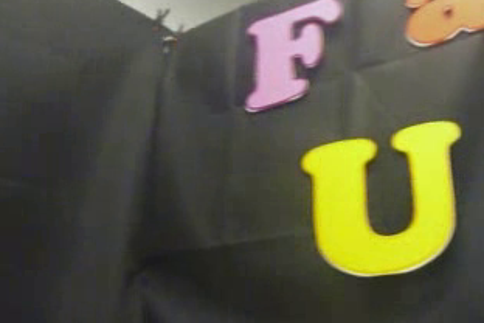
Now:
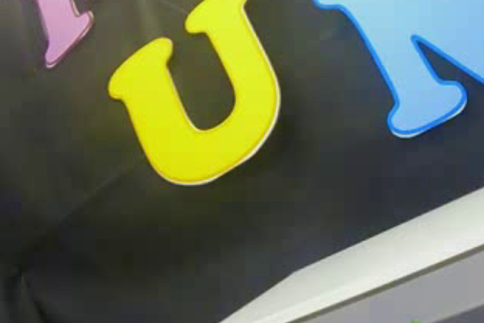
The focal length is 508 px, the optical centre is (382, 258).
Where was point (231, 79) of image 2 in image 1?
[415, 203]
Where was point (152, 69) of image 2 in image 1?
[350, 162]
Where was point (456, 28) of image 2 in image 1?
out of view
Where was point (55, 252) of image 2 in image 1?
[186, 270]
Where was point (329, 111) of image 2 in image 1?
[482, 260]
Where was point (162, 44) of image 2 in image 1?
[366, 145]
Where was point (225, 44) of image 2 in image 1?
[421, 170]
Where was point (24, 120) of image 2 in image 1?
[205, 146]
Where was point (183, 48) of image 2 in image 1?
[383, 158]
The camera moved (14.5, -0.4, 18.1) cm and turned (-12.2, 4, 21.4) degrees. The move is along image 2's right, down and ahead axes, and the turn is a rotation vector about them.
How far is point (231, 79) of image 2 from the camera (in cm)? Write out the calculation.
Same point in image 1: (415, 203)
Lens distortion: too large to triangulate
Depth ≈ 71.6 cm
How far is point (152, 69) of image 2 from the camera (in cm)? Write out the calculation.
Same point in image 1: (350, 162)
Lens distortion: too large to triangulate
Depth ≈ 75.2 cm
